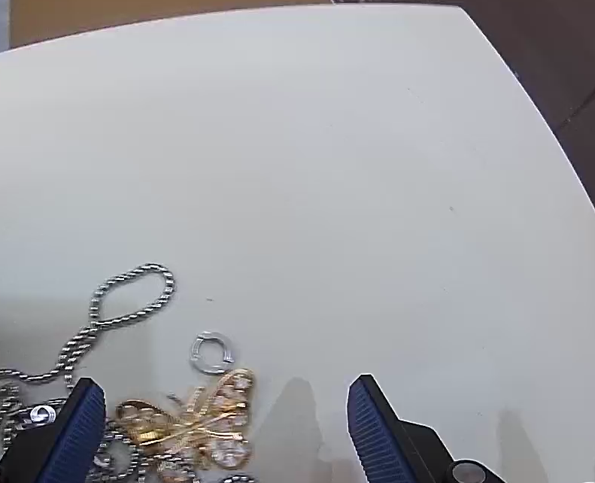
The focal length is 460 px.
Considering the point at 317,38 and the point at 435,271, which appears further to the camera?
the point at 317,38

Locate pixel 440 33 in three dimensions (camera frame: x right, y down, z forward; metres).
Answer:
(0.087, -0.121, 0.243)

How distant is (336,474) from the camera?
5.31 inches

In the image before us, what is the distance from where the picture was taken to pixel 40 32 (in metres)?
0.710

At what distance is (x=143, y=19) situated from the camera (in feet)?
2.565

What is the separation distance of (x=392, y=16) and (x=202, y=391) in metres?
0.219

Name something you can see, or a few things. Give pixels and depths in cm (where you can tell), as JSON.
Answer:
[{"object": "small silver ring", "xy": [213, 350]}, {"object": "tangled silver ball chain", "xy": [133, 289]}, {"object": "gold butterfly brooch", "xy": [192, 425], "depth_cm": 12.9}, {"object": "white table", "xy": [299, 160], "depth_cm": 17.8}]

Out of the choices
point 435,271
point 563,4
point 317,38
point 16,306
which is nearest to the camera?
point 16,306

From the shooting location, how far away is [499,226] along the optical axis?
0.195 meters

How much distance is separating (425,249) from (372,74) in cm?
9.0

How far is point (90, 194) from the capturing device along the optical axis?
0.486ft

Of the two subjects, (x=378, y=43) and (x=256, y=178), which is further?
(x=378, y=43)

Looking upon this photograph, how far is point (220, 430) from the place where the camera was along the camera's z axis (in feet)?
0.428

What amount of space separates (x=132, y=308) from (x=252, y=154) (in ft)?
0.240

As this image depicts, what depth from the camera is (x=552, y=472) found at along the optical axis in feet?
0.511

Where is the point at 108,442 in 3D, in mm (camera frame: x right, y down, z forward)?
(-54, 60, 119)

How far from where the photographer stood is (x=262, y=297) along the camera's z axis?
0.152 m

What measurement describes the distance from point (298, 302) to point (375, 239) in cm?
4.1
